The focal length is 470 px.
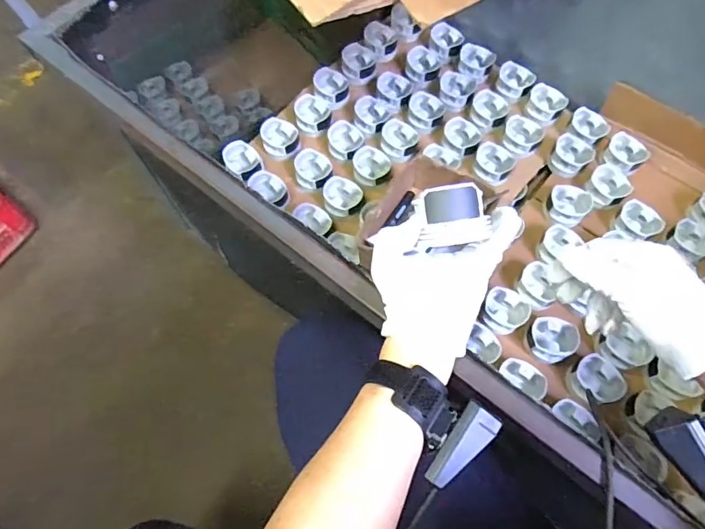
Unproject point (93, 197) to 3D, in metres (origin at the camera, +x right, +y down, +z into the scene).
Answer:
(-0.697, -0.179, 1.261)

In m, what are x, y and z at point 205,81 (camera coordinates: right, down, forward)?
(-0.417, -0.519, 1.326)

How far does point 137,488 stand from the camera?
1027 mm

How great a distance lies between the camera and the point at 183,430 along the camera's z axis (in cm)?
108.2

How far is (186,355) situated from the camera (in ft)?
3.669

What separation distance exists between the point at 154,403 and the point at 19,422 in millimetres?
270

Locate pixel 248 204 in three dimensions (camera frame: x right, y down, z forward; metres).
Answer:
(-0.103, -0.059, 0.464)

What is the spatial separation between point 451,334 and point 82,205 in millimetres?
1170

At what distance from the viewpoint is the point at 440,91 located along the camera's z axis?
0.987 meters

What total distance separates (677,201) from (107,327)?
4.067 ft

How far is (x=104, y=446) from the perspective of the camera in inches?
40.70

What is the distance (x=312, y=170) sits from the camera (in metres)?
0.927

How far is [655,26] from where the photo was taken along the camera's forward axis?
794mm

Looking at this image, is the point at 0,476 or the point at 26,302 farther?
the point at 26,302

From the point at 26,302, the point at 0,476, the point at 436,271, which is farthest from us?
the point at 26,302

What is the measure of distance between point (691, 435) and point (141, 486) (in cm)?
106.1

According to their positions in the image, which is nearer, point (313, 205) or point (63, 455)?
point (313, 205)

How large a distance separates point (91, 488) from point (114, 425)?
13.0 cm

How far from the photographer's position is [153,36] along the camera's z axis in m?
1.258

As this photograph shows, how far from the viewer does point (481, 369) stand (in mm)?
399

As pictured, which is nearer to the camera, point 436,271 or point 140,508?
point 436,271

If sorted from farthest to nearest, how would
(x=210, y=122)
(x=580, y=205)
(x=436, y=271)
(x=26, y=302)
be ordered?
(x=210, y=122), (x=26, y=302), (x=580, y=205), (x=436, y=271)

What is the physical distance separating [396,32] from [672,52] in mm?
539
